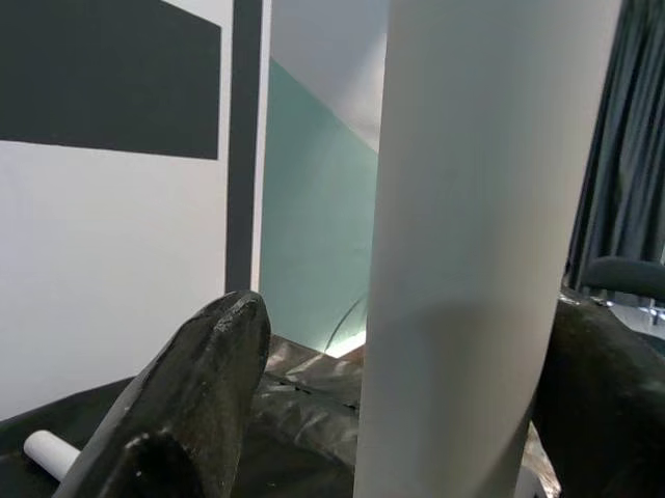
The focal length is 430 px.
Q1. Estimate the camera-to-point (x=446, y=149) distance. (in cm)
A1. 6.4

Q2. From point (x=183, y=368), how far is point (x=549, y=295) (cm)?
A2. 5.9

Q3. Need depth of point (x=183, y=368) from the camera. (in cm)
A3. 6.6

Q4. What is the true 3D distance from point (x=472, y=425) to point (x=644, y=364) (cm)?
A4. 2.7

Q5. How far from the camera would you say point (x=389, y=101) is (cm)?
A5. 7.0

